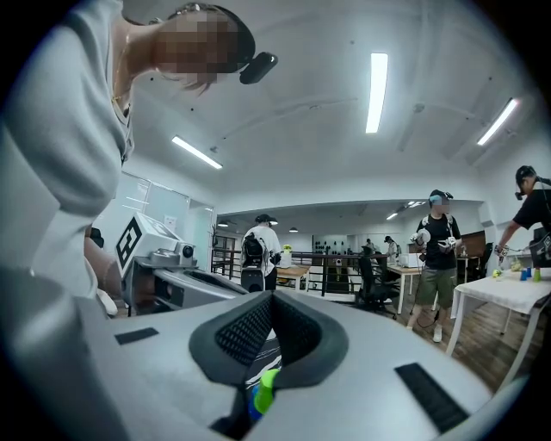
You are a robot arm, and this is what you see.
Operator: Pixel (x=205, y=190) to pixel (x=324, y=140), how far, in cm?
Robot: 333.4 cm or so.
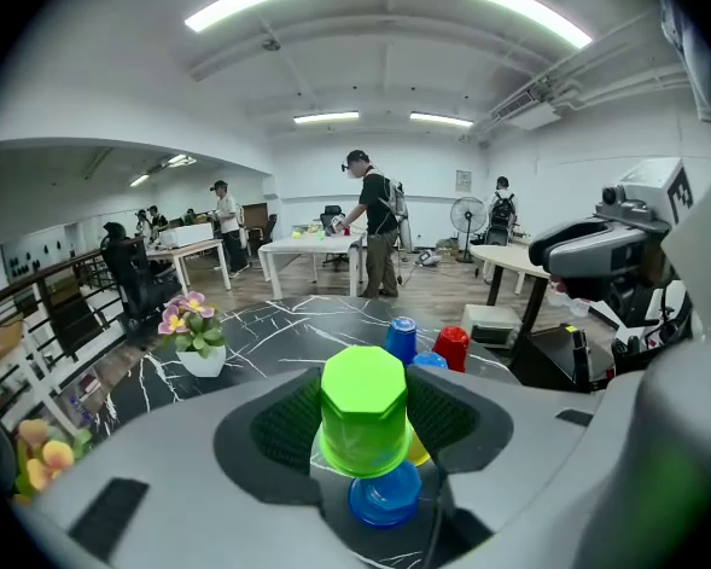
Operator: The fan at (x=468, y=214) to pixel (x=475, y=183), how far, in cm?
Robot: 117.3 cm or so.
